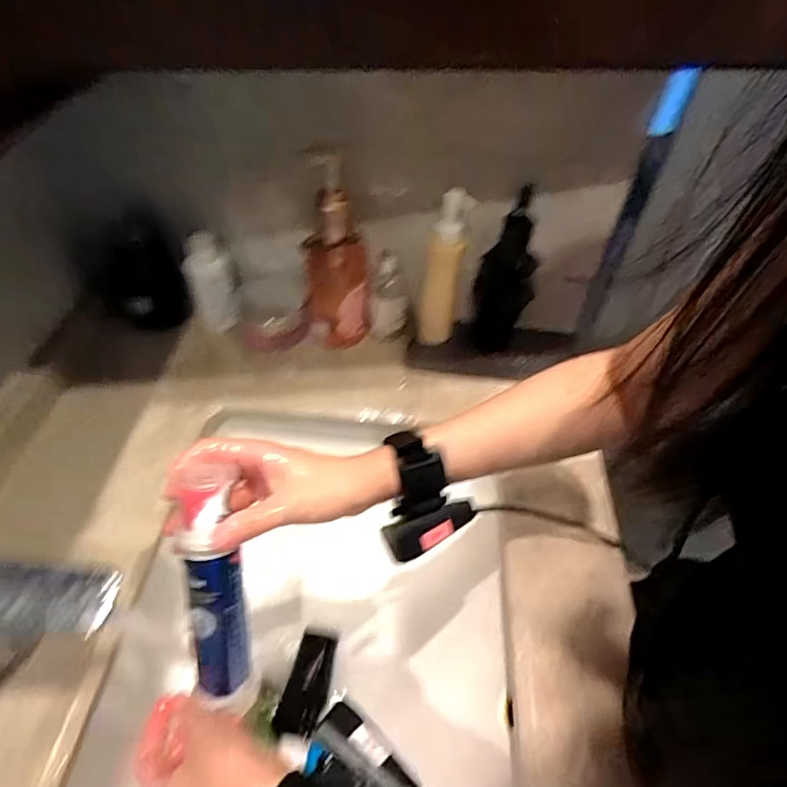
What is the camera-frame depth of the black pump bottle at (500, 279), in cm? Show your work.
Edges: (524, 184), (501, 352)
Real size across the view ≈ 19.3 cm
Apparent size = √((524 − 501)² + (352 − 184)²) = 170 px
Focal length ≈ 530 px
Depth = focal length × real size ÷ apparent size = 530 × 19.3 ÷ 170 = 60.2 cm
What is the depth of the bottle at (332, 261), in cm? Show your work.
Edges: (328, 148), (342, 348)
Real size across the view ≈ 22.3 cm
Apparent size = √((342 − 328)² + (348 − 148)²) = 200 px
Depth = focal length × real size ÷ apparent size = 530 × 22.3 ÷ 200 = 59.1 cm
